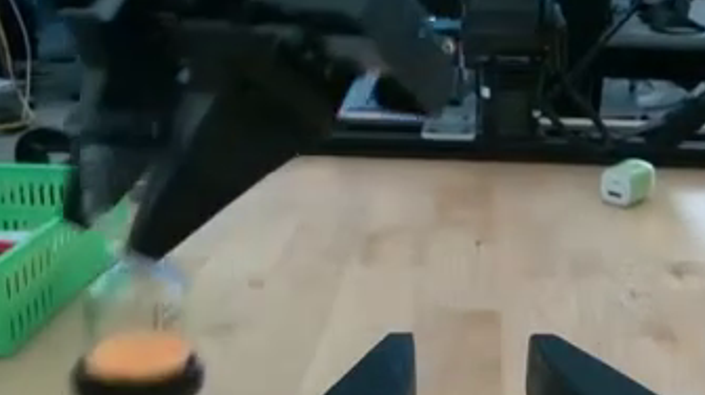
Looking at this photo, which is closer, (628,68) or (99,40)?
(99,40)

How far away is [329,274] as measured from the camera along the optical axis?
16.70 inches

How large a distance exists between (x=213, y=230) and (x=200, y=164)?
0.915 feet

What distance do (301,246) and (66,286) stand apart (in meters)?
0.15

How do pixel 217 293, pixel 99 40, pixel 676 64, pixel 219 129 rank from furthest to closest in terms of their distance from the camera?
pixel 676 64, pixel 217 293, pixel 99 40, pixel 219 129

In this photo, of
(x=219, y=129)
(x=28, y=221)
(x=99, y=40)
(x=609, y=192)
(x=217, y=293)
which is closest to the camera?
(x=219, y=129)

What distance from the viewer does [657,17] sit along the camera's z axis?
979 mm

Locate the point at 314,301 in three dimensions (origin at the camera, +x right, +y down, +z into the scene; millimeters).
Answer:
(-21, 60, 393)

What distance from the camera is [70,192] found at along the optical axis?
0.25 meters

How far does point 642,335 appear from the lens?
0.35 meters

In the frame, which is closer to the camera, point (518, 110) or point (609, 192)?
point (609, 192)

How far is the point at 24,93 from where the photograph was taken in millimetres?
3867

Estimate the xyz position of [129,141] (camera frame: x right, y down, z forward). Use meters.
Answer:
(-0.079, -0.019, 0.251)

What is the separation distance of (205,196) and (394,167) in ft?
1.30

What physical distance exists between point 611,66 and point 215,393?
0.80 metres

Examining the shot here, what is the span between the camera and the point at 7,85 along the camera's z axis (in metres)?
3.82

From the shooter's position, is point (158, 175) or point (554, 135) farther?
point (554, 135)

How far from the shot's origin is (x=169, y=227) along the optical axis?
22.6 cm

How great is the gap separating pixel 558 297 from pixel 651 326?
54mm

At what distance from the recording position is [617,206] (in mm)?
514

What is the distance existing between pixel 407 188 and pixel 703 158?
275mm

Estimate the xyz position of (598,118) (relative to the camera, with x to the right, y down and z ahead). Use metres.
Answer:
(0.228, -0.073, 0.620)

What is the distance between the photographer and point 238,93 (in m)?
0.22
